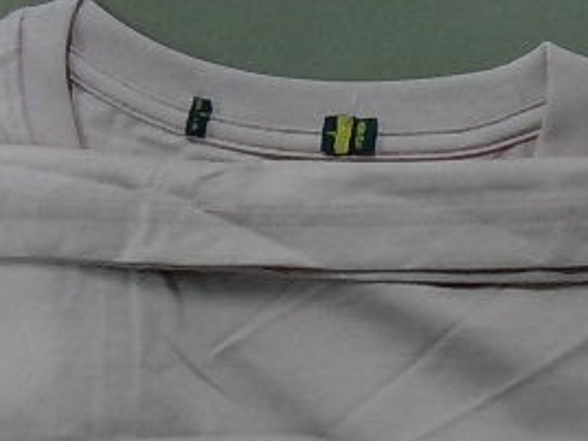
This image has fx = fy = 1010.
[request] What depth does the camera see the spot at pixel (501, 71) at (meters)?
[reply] Estimated at 0.300 m.
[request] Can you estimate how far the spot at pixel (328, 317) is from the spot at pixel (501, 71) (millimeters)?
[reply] Close to 90 mm.
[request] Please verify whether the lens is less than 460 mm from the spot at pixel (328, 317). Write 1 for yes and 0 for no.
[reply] 1
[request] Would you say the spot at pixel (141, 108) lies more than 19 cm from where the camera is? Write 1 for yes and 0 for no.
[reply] 1
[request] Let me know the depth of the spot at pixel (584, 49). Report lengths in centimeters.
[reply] Its depth is about 29.3 cm.
